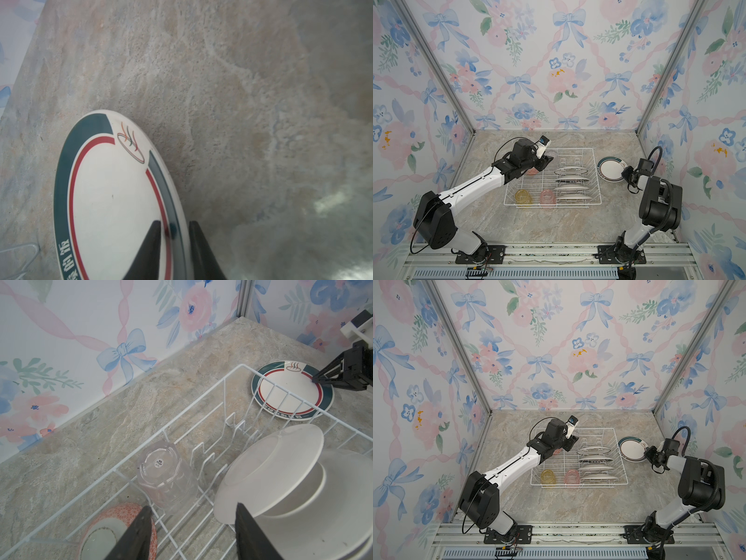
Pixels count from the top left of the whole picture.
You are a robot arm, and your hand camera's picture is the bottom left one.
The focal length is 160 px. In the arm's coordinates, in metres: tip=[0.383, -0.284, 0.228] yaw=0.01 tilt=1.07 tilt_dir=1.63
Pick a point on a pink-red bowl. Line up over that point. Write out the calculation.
Pink-red bowl: pixel (115, 530)
Going straight down, the gripper lands at: (199, 530)
Error right in the image ≈ -0.111 m
Error up in the image ≈ -0.002 m
Image right, in the arm's axes = (cos(yaw), sin(yaw)) = (cos(0.01), sin(0.01)) = (1.000, 0.010)
Image up, in the arm's axes = (-sin(yaw), cos(yaw)) = (-0.010, 1.000)
Move = error right × image right + error up × image up = -0.111 × (1.000, 0.010) + (-0.002) × (-0.010, 1.000) = (-0.111, -0.003) m
Goal = tip + move = (0.383, -0.284) + (-0.111, -0.003) = (0.272, -0.287) m
Distance to move = √((-0.111)² + (-0.003)²) = 0.111 m
Lined up already (within 0.02 m)? 0.111 ≥ 0.02, so no
